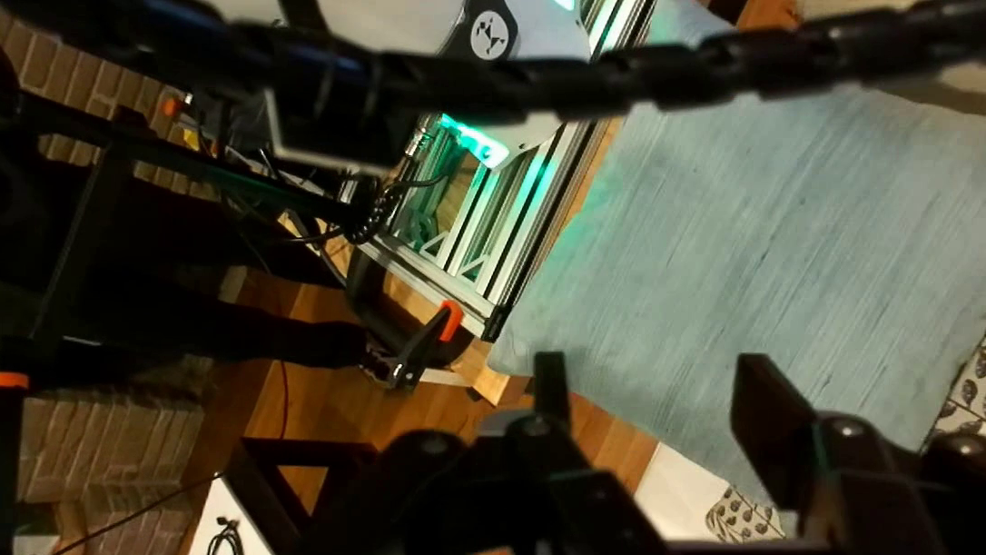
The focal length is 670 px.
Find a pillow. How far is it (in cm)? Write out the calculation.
Position in the image: (813, 230)
Edges: (611, 147), (965, 357)
Span in the image = √((965 − 611)² + (357 − 147)²) = 412 px
Actual span ≈ 30.2 cm
Depth = focal length × actual span ÷ span in the image = 670 × 30.2 ÷ 412 = 49.1 cm
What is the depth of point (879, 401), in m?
0.459
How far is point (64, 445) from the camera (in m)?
2.588
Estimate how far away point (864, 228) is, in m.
0.469
